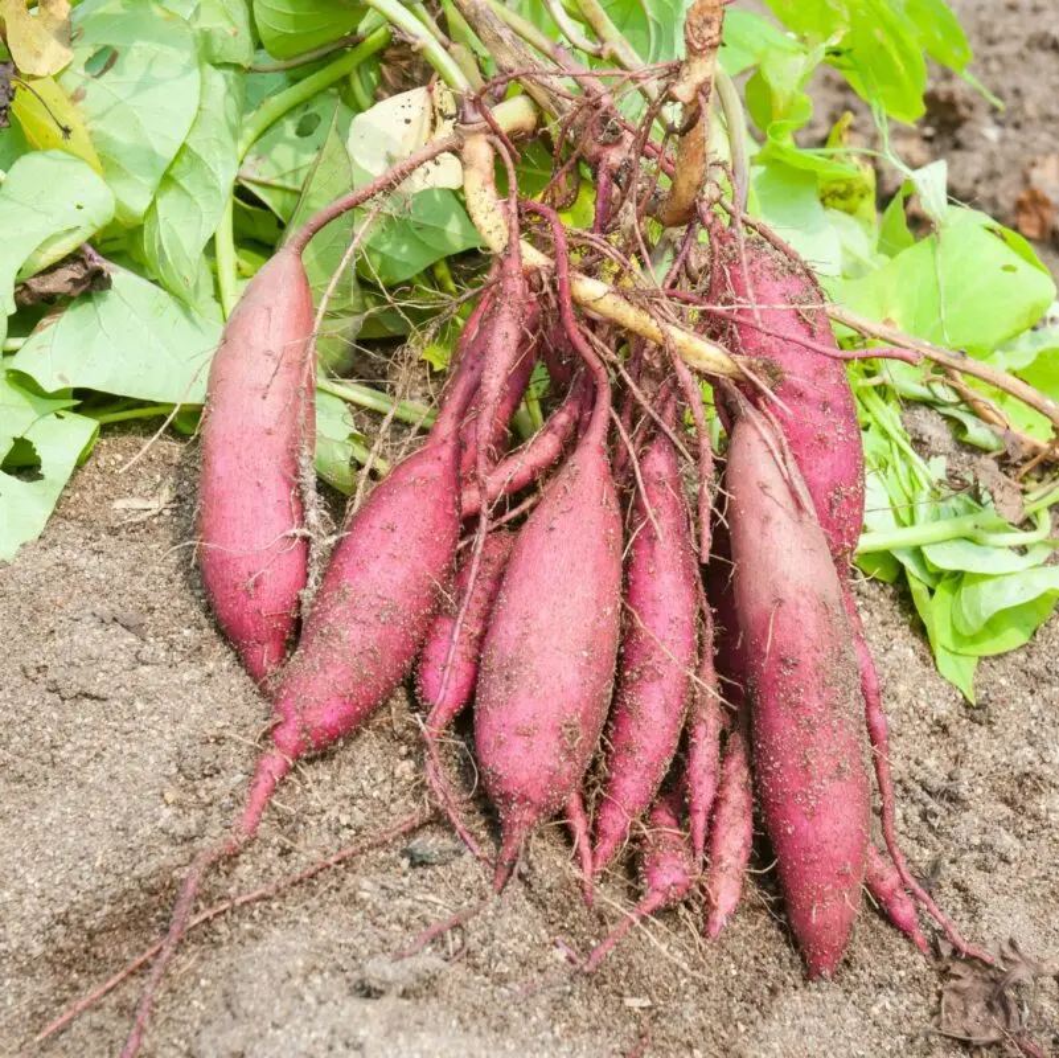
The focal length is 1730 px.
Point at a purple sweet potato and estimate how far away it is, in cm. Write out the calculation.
Location: (352, 635)
Edge pixels: (130, 1053), (468, 392)
Apparent span = √((468 − 130)² + (1053 − 392)²) = 742 px
Physical span ≈ 26.1 cm
Depth = focal length × physical span / apparent span = 1730 × 26.1 / 742 = 60.9 cm
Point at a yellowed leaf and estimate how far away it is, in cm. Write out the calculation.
Location: (52, 121)
Edge pixels: (17, 85), (102, 173)
Apparent span = √((102 − 17)² + (173 − 85)²) = 122 px
Physical span ≈ 4.8 cm
Depth = focal length × physical span / apparent span = 1730 × 4.8 / 122 = 68.1 cm
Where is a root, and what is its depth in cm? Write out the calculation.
Location: (232, 905)
Edge pixels: (33, 1040), (430, 810)
Apparent span = √((430 − 33)² + (1040 − 810)²) = 459 px
Physical span ≈ 14.8 cm
Depth = focal length × physical span / apparent span = 1730 × 14.8 / 459 = 55.8 cm
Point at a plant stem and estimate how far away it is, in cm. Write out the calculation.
Location: (310, 89)
Edge pixels: (238, 146), (410, 16)
Apparent span = √((410 − 238)² + (146 − 16)²) = 216 px
Physical span ≈ 9.1 cm
Depth = focal length × physical span / apparent span = 1730 × 9.1 / 216 = 72.9 cm
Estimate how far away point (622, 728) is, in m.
0.61
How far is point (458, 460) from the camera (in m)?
0.64
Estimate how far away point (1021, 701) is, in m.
0.70
